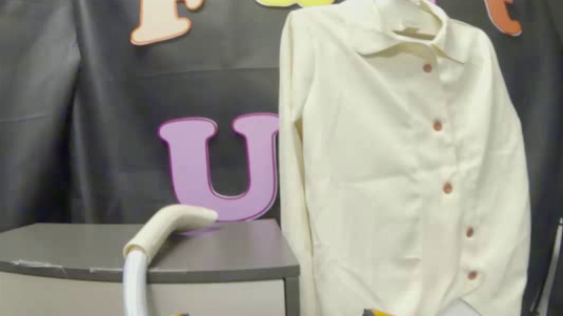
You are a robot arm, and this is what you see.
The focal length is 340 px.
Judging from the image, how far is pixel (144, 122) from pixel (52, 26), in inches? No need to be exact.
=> 17
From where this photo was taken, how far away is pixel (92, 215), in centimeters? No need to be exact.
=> 75
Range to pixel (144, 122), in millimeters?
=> 829
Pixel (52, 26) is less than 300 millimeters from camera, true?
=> no
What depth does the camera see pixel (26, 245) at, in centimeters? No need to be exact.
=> 41
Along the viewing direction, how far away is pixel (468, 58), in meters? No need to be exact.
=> 0.50
